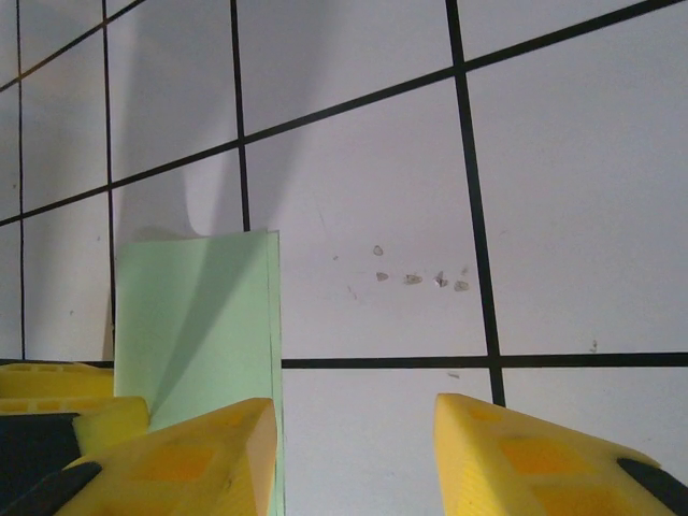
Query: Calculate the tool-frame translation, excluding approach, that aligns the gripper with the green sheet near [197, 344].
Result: 7.2 centimeters to the left, 5.3 centimeters down
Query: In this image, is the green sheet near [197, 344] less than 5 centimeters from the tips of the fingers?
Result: nope
